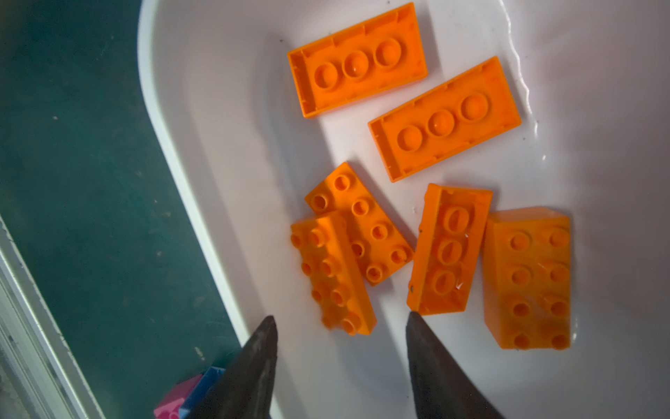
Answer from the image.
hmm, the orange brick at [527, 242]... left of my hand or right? Hmm, right.
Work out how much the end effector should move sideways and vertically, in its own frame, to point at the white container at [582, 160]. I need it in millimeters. It's 120 millimeters to the right and 50 millimeters up.
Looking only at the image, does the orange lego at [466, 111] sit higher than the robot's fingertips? Yes.
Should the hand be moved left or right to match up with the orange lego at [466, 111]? I'd say right.
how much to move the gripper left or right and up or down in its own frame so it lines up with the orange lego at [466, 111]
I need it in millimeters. The in-plane displacement from the gripper axis to the orange lego at [466, 111] amounts to 64 millimeters to the right and 70 millimeters up.
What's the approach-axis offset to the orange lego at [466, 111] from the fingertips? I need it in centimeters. That'd be 5.6 centimeters.
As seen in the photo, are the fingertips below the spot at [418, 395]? No.
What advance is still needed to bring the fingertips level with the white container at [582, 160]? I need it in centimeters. Around 4.5 centimeters forward.
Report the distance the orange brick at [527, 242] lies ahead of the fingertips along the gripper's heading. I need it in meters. Roughly 0.027 meters ahead of the tips.
